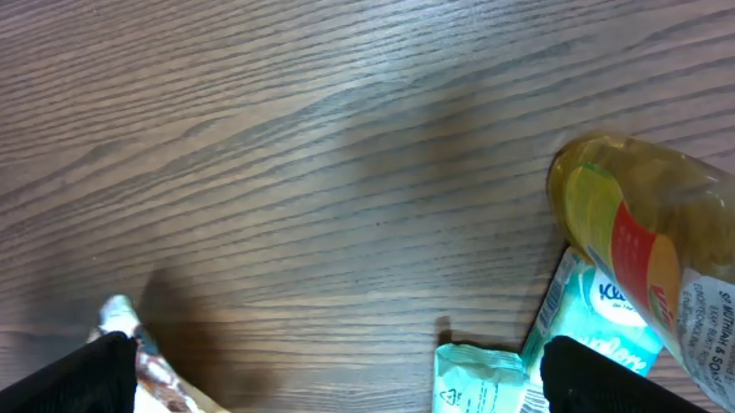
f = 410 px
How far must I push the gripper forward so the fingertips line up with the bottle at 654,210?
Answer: The bottle at 654,210 is 3.9 centimeters ahead.
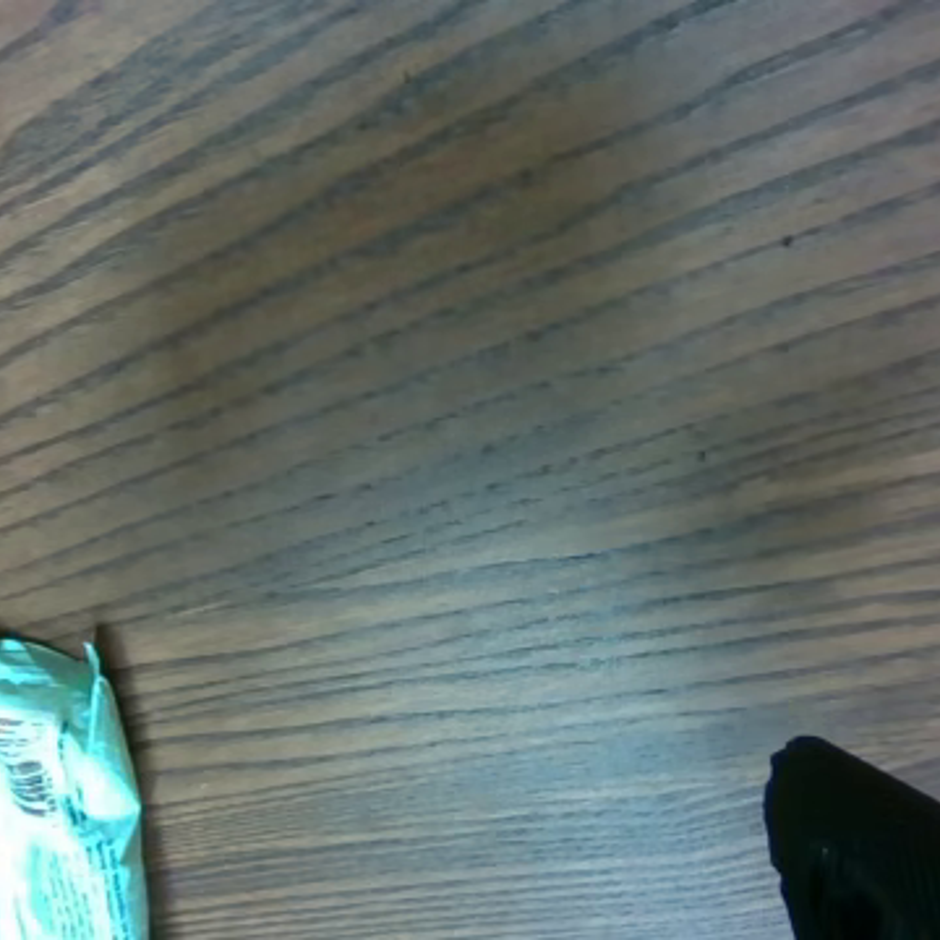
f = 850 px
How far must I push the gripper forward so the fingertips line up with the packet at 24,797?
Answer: The packet at 24,797 is 6.5 centimeters ahead.
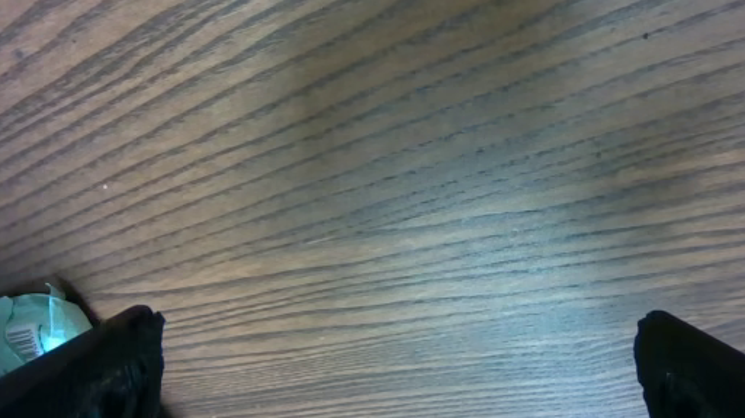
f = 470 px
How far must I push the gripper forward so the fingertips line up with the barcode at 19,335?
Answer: The barcode at 19,335 is 8.1 centimeters ahead.
